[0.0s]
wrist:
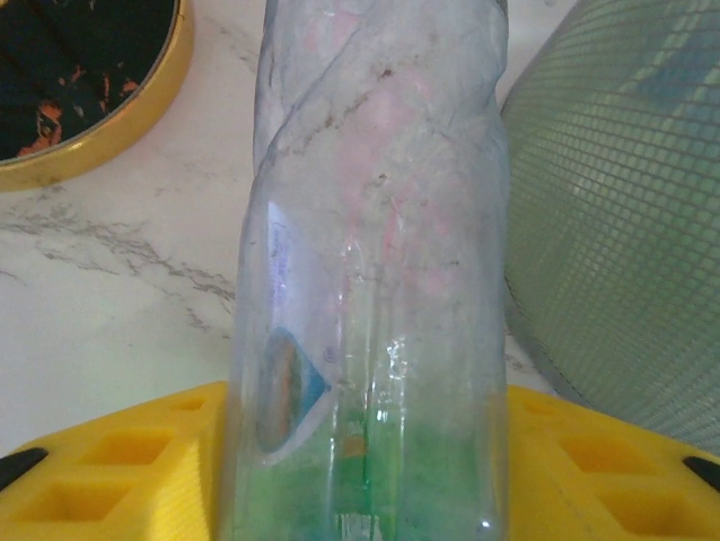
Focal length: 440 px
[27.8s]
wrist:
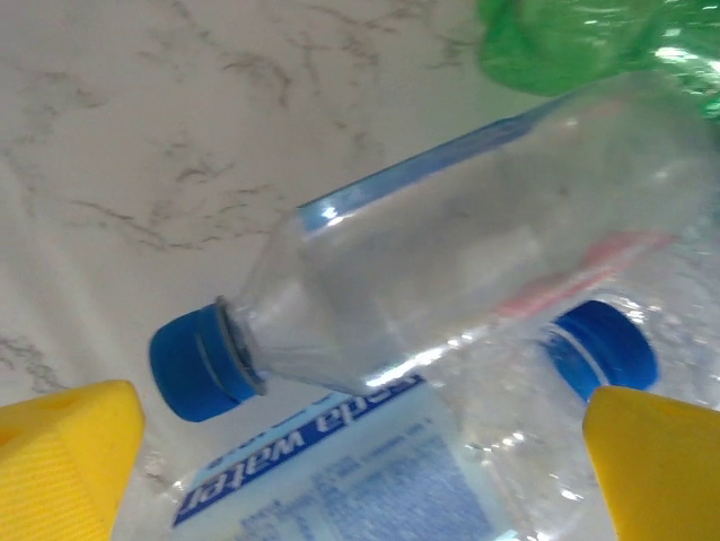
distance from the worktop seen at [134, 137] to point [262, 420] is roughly 0.11m
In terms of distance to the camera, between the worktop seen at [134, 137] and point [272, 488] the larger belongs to the worktop seen at [134, 137].
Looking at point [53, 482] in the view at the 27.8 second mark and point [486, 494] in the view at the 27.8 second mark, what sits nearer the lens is point [53, 482] in the view at the 27.8 second mark.
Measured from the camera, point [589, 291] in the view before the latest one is 0.13m away.
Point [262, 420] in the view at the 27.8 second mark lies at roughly 0.16m from the camera.
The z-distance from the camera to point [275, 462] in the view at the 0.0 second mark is 0.06m.
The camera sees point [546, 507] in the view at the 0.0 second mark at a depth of 0.07m.
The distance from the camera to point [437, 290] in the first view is 0.07m.
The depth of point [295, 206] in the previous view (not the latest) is 0.07m.
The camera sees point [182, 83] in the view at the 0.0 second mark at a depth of 0.19m.
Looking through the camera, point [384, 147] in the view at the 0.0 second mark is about 0.07m away.
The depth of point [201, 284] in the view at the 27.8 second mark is 0.15m.
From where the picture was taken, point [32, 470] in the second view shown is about 0.07m away.
